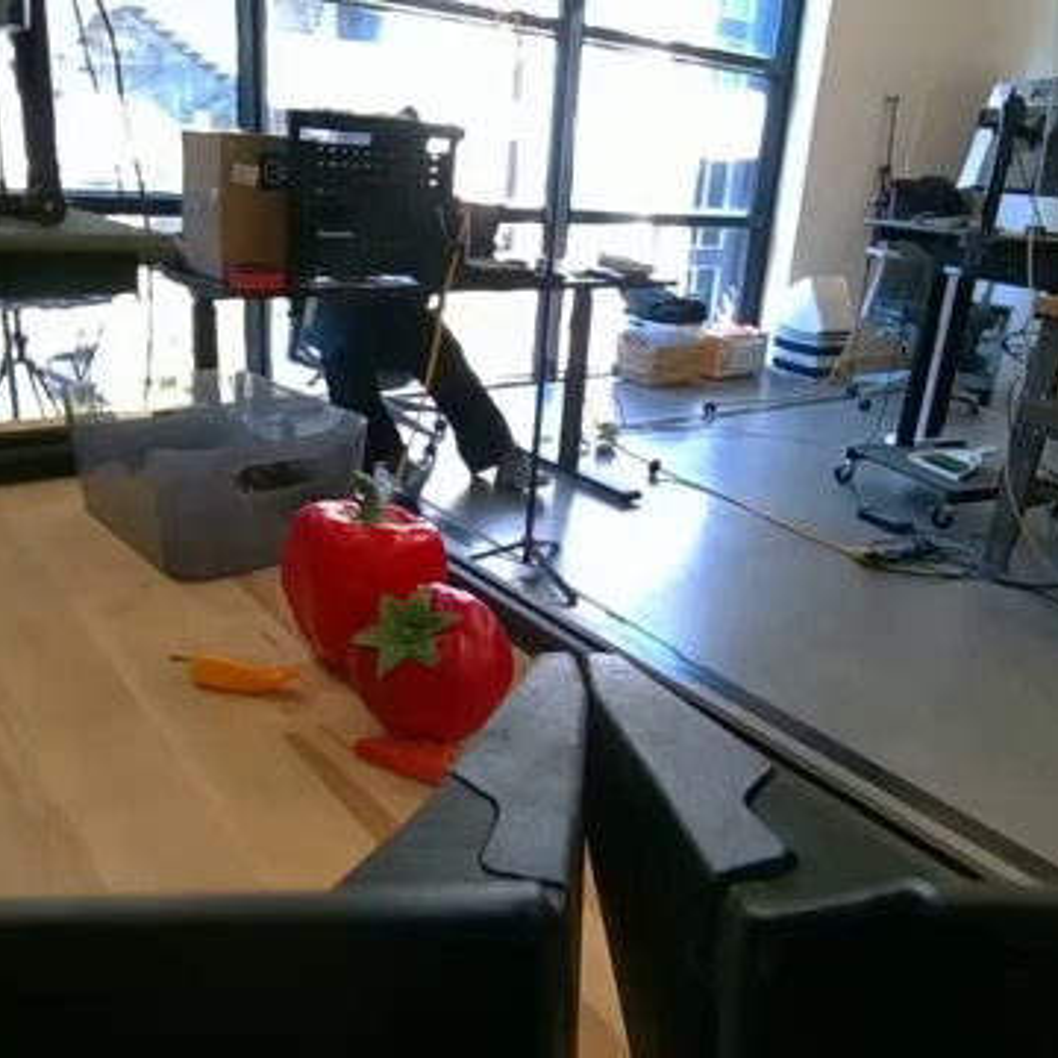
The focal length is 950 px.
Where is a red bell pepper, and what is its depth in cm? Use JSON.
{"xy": [365, 553], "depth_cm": 45.0}
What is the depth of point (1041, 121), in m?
2.957
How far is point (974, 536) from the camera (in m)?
3.242
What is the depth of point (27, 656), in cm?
46.5
